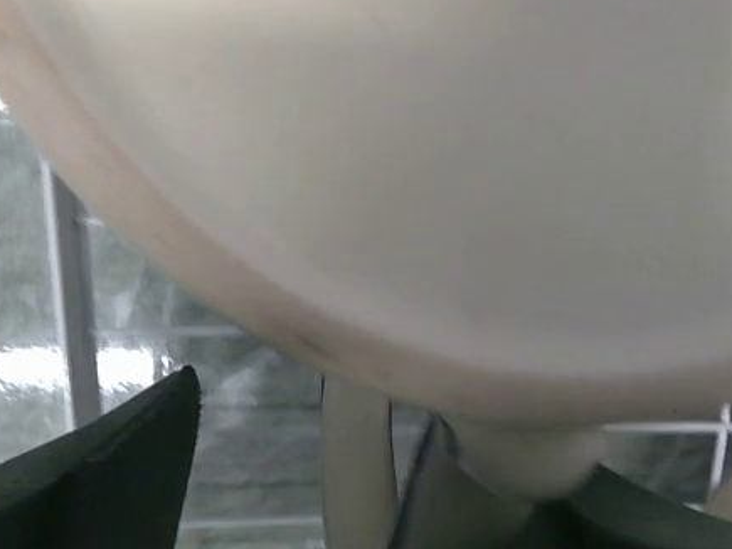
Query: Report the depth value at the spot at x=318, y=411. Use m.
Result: 0.213 metres.
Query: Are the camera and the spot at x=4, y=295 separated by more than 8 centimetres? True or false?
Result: True.
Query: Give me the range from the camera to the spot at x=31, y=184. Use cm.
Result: 19.0 centimetres.
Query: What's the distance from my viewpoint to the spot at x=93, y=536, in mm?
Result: 89 millimetres.
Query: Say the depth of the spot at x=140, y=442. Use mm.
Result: 108 millimetres.
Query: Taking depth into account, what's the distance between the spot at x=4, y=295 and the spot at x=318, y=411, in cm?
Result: 10.3 centimetres.
